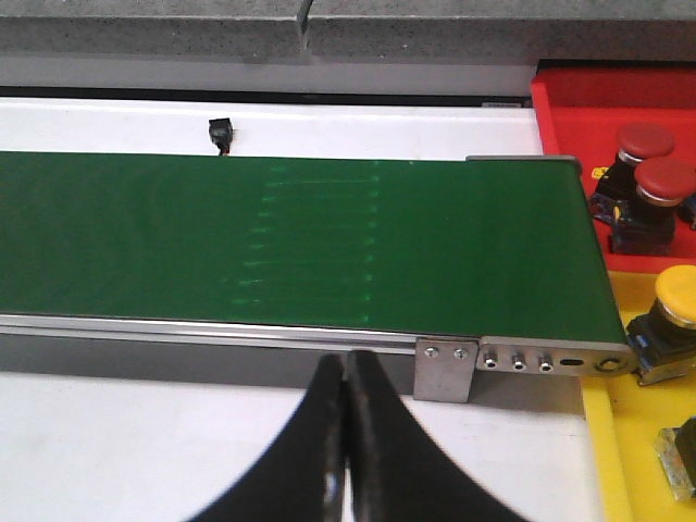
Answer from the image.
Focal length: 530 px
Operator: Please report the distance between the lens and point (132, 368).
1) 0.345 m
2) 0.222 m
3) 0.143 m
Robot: 1)
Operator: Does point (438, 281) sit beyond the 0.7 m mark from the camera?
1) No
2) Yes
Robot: 1)
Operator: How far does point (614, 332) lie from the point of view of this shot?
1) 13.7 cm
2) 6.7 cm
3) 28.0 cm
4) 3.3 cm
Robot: 3)
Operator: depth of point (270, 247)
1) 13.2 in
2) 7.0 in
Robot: 1)
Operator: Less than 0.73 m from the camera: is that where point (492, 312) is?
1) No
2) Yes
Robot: 2)
